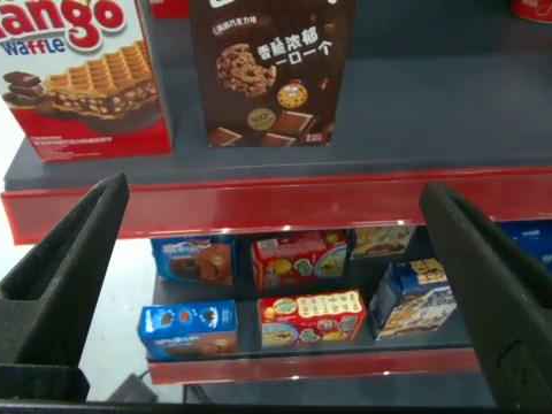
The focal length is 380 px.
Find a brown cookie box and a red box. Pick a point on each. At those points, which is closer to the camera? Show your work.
Brown cookie box: at (270, 41), depth ~ 21.6 cm
Red box: at (314, 317), depth ~ 54.6 cm
Comparison: 21.6 < 54.6
Closer to the camera: brown cookie box
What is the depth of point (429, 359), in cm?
59.4
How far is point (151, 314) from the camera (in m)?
0.557
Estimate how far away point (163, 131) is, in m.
0.269
